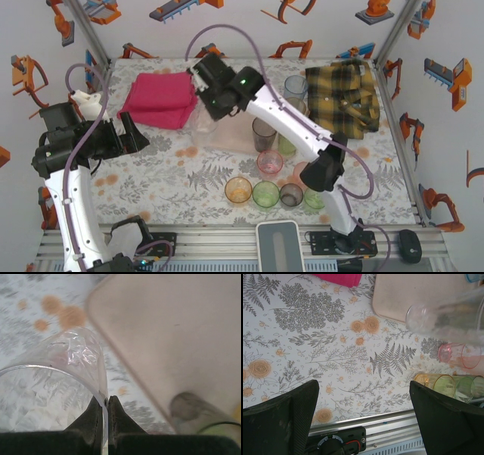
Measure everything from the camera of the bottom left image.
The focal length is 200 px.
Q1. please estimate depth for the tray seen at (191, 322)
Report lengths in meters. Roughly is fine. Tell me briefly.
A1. 0.34 metres from the camera.

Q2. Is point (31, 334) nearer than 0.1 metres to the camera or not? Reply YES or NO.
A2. NO

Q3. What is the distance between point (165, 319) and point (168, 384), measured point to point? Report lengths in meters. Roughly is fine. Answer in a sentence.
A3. My estimate is 0.11 metres.

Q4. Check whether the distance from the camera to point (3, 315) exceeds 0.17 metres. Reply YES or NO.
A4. YES

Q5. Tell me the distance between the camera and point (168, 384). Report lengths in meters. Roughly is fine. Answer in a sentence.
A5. The camera is 0.36 metres from point (168, 384).

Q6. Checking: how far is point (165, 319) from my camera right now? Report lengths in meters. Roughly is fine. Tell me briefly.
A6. 0.34 metres.

